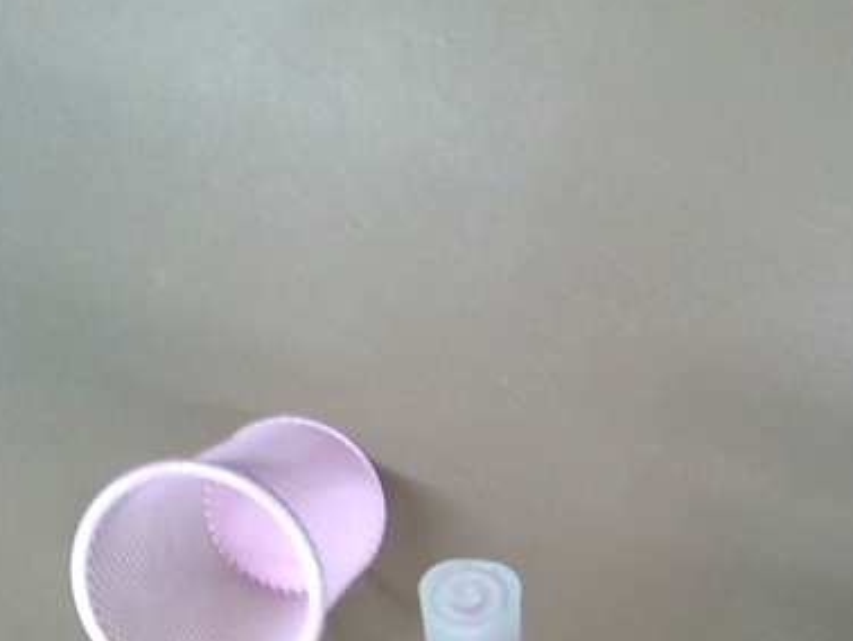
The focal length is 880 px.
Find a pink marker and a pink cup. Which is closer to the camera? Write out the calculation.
Pink marker: at (468, 594), depth ≈ 13.5 cm
Pink cup: at (213, 563), depth ≈ 38.0 cm
Comparison: 13.5 < 38.0
Closer: pink marker
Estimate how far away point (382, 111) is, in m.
0.351
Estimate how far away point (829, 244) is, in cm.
34.7
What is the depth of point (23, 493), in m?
0.402
